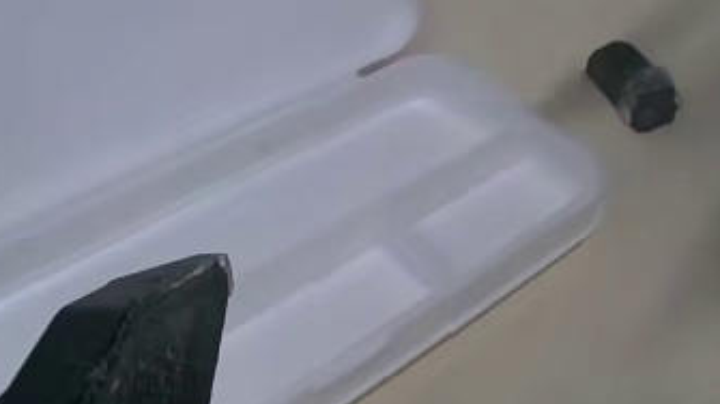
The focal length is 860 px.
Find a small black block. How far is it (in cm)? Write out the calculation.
Location: (635, 89)
Endpoints: (610, 103), (658, 67)
Apparent size = sqrt((658 - 610)^2 + (103 - 67)^2) = 60 px
Actual size: about 2.0 cm
Distance from the camera = focal length * actual size / apparent size = 860 * 2.0 / 60 = 28.7 cm
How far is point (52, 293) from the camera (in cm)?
22.4
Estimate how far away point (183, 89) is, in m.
0.266
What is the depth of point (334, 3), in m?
0.294
